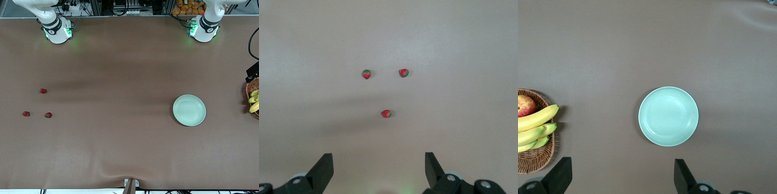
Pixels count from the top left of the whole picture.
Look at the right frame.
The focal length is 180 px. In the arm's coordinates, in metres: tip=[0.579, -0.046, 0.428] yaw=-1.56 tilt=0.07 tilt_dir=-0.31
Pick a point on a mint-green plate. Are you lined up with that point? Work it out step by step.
Mint-green plate: at (668, 141)
Spot straight below the gripper: (628, 118)
Gap right in the image: about 0.134 m
Gap up in the image: about -0.079 m
Image right, in the arm's axes = (cos(yaw), sin(yaw)) = (cos(-1.56), sin(-1.56)) = (0.011, -1.000)
Image up, in the arm's axes = (-sin(yaw), cos(yaw)) = (1.000, 0.011)
Move = gap right * image right + gap up * image up = 0.134 * (0.011, -1.000) + (-0.079) * (1.000, 0.011) = (-0.078, -0.135) m
Target = tip + move = (0.579, -0.046) + (-0.078, -0.135) = (0.501, -0.181) m
Length of the move = sqrt((-0.078)^2 + (-0.135)^2) = 0.156 m
Lined up (within 0.02 m)? 0.156 >= 0.02, so no
